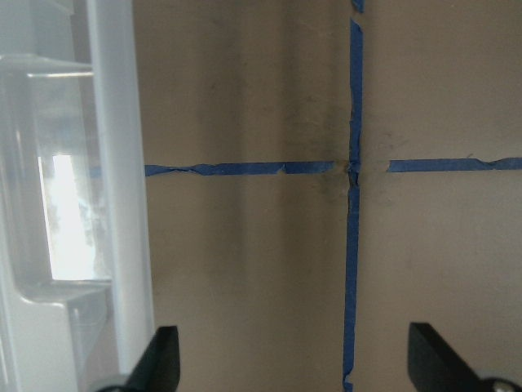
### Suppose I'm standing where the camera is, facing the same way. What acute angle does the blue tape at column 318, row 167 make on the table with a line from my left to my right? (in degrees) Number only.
1

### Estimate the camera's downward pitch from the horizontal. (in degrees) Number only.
78

